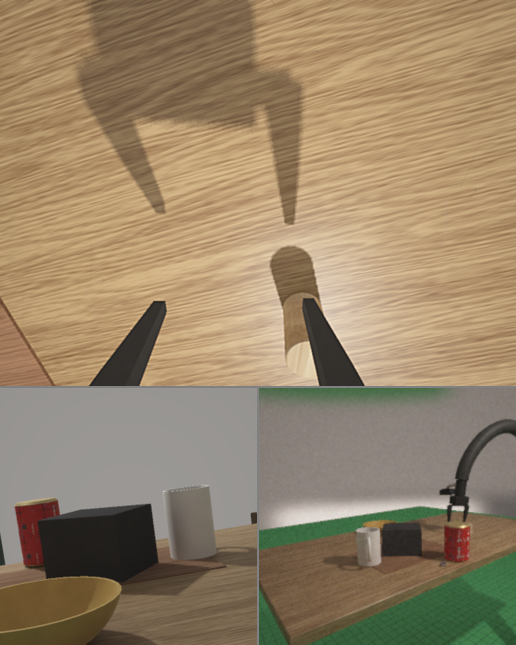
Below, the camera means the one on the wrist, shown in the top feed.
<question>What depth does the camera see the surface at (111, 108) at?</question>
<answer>6.1 inches</answer>
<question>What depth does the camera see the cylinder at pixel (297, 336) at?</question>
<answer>5.8 inches</answer>
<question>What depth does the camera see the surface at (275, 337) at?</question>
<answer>7.6 inches</answer>
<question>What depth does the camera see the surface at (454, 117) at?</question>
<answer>5.7 inches</answer>
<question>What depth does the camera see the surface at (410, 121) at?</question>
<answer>5.8 inches</answer>
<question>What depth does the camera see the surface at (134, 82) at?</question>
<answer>5.9 inches</answer>
